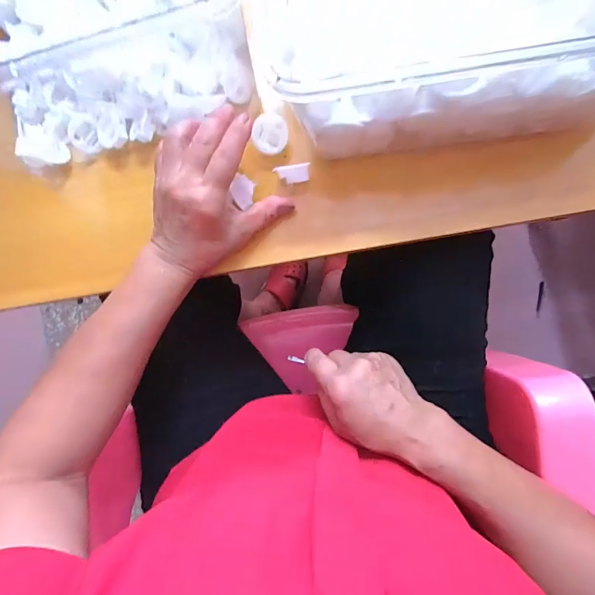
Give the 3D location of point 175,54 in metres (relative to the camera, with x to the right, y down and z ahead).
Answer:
(-0.112, -0.224, 0.337)

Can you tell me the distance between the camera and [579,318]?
0.78m

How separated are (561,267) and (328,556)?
825 millimetres

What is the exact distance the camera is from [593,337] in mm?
766

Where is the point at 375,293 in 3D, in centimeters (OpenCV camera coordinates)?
(9.5, -0.4, 44.3)

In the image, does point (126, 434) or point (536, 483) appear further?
point (126, 434)

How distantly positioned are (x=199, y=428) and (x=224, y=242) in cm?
27.5

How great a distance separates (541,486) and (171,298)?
1.084ft

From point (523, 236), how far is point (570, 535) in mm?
663

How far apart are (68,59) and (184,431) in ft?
1.35

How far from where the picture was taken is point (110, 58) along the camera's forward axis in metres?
0.32

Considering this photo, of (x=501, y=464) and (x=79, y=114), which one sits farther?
(x=79, y=114)

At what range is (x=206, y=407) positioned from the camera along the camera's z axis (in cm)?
47.5

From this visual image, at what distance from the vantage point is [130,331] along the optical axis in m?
0.30

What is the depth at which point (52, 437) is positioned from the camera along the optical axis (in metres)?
0.27

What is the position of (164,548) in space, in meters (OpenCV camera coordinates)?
(-0.078, 0.148, 0.215)

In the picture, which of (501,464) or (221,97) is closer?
(501,464)

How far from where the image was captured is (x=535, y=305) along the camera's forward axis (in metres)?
0.79

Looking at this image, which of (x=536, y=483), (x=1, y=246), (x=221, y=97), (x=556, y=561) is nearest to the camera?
(x=556, y=561)

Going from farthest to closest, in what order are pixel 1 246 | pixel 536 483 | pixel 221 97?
pixel 1 246 > pixel 221 97 > pixel 536 483

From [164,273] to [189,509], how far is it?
0.18 m

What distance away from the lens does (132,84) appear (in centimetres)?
33.1

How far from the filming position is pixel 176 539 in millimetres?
220
